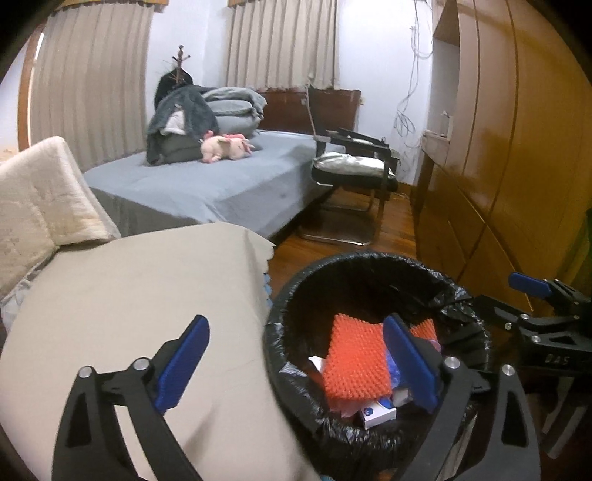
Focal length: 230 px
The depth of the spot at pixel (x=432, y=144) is 1382 millimetres.
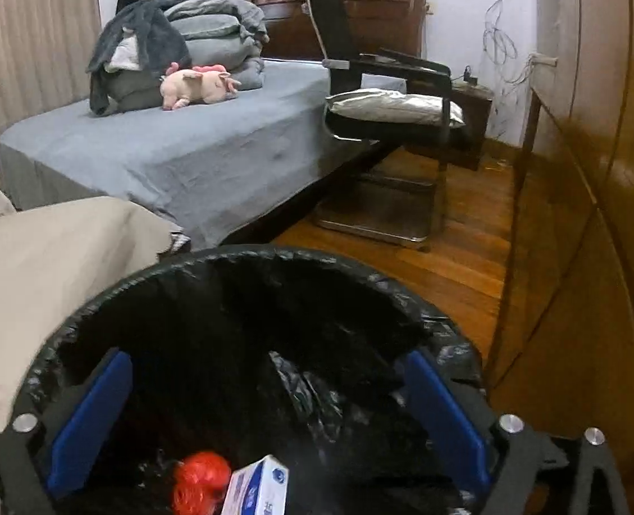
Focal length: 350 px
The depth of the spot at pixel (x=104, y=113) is 1270 millimetres.
